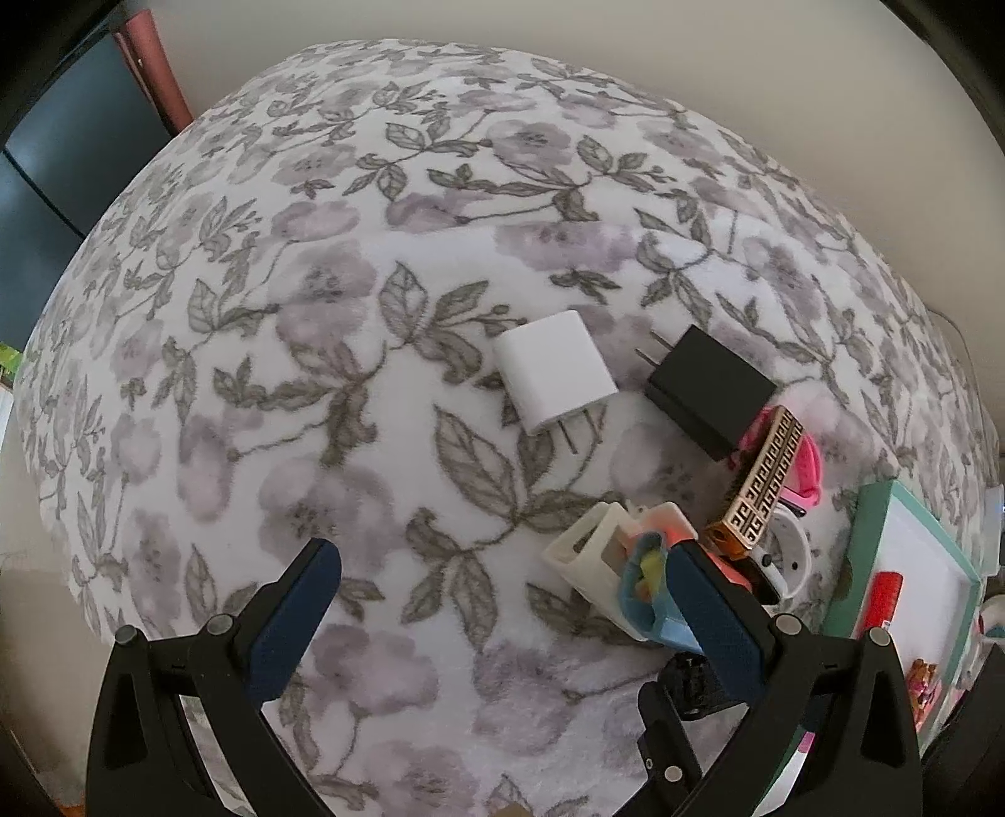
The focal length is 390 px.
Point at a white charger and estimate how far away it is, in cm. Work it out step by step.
Pixel: (553, 378)
Edge pixels: (506, 387), (596, 346)
Span in pixels = √((596 − 506)² + (387 − 346)²) = 99 px
Physical span ≈ 4.2 cm
Depth = focal length × physical span / span in pixels = 390 × 4.2 / 99 = 16.5 cm
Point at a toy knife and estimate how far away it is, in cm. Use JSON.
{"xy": [654, 585], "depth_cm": 11.9}
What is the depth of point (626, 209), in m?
0.21
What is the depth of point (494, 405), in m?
0.17
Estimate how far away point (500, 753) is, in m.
0.14
